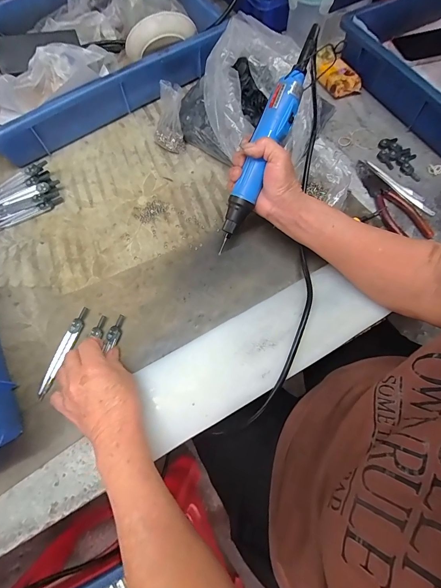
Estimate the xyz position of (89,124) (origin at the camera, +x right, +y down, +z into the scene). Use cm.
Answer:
(-21.8, -28.5, 49.4)

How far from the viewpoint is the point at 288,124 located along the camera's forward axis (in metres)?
0.355

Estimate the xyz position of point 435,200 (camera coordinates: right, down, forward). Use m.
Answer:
(0.311, -0.137, 0.430)

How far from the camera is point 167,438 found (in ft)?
1.113

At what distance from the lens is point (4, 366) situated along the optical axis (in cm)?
36.6

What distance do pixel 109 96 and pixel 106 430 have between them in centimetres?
47.1

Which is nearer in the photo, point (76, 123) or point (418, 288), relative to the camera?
point (418, 288)

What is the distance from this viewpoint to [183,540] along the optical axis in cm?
25.8

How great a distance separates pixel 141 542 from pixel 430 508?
209 millimetres

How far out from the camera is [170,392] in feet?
1.168

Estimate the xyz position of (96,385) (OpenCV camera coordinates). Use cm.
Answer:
(-12.1, 8.7, 30.6)

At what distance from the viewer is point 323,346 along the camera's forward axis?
1.213 ft

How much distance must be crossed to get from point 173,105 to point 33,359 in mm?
386

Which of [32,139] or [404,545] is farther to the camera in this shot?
[32,139]

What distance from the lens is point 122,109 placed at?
49.0cm

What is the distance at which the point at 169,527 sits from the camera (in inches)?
10.23

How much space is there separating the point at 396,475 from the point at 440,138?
0.461 m

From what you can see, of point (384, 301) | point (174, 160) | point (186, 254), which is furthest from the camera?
point (174, 160)

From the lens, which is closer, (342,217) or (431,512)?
(431,512)

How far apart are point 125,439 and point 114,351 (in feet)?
0.362

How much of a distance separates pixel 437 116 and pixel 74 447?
2.071 ft

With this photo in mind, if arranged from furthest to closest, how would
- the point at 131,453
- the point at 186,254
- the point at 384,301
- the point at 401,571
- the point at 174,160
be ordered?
the point at 174,160 → the point at 186,254 → the point at 384,301 → the point at 131,453 → the point at 401,571

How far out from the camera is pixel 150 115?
1.676ft
